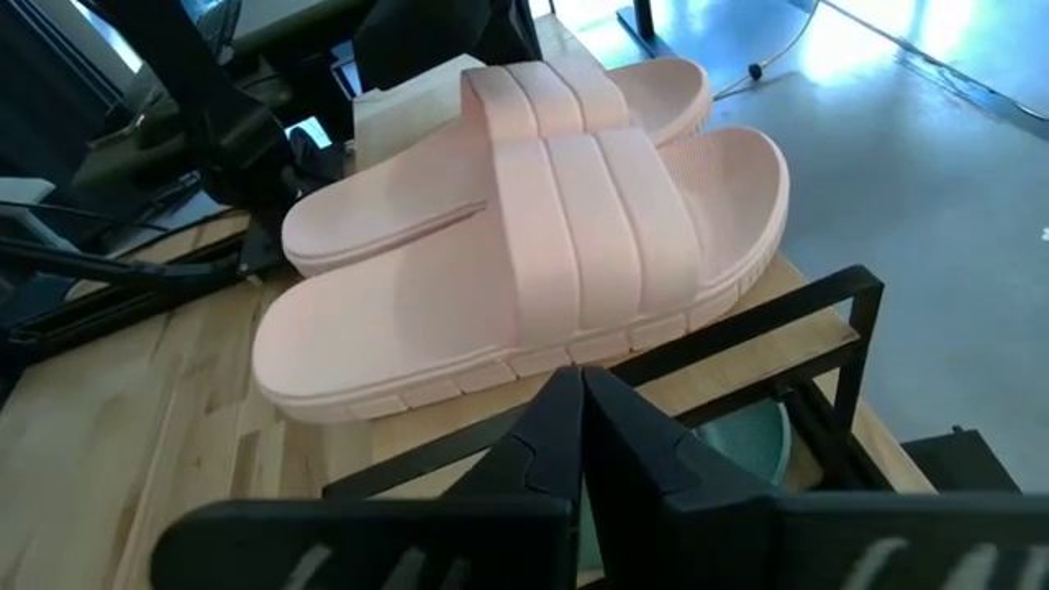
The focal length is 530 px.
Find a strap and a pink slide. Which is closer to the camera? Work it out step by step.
Strap: at (602, 243), depth ≈ 18.6 cm
Pink slide: at (536, 99), depth ≈ 24.1 cm
Compare the depths: 18.6 < 24.1
Closer to the camera: strap
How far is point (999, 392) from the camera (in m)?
1.086
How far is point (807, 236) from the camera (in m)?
1.500
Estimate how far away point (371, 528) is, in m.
0.035
